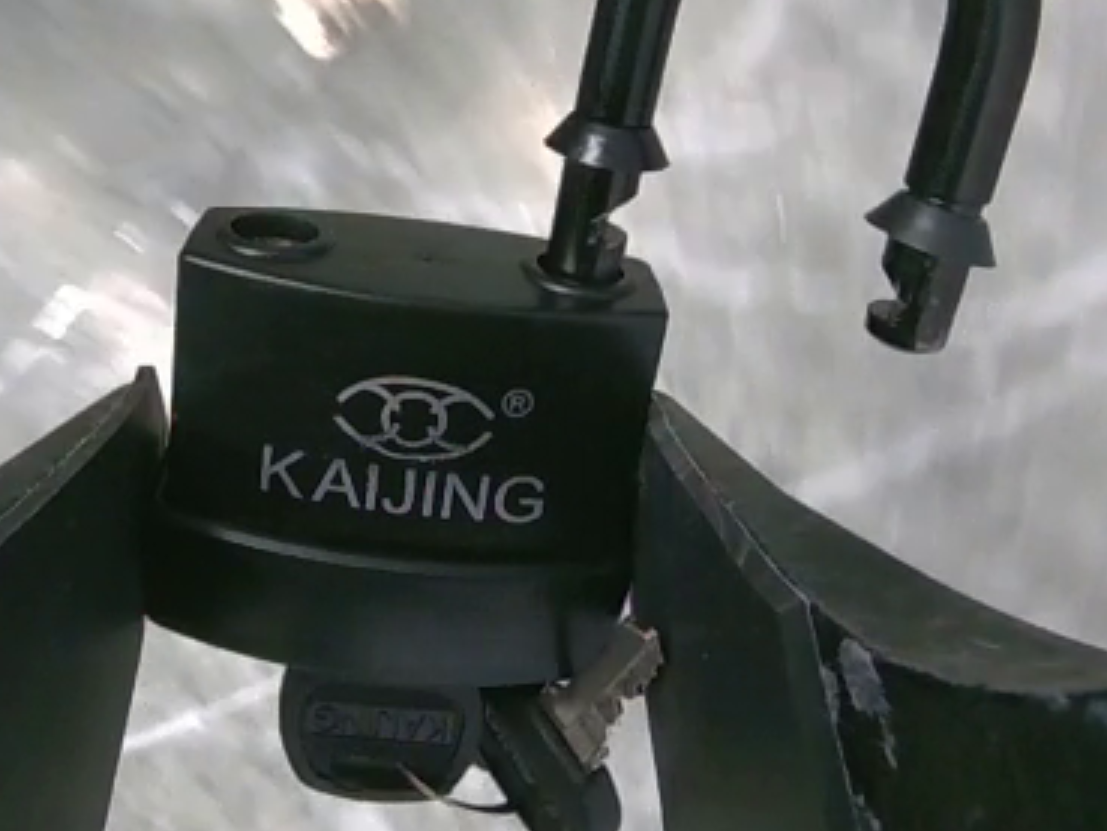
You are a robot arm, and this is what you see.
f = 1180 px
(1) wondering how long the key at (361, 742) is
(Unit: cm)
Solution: Lengthwise, the key at (361, 742) comes in at around 2.3cm.
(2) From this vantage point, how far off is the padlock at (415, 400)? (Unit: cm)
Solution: From the lens, the padlock at (415, 400) is about 12.6cm away.
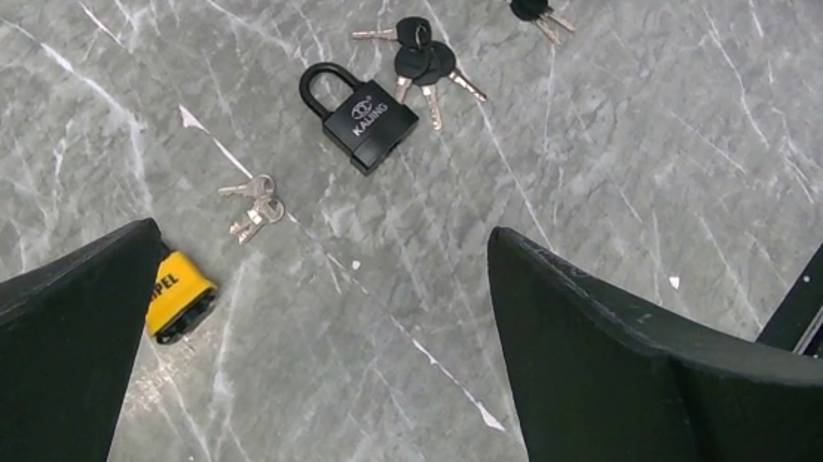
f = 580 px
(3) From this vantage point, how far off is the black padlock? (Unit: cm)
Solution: From the lens, the black padlock is about 41.5cm away.
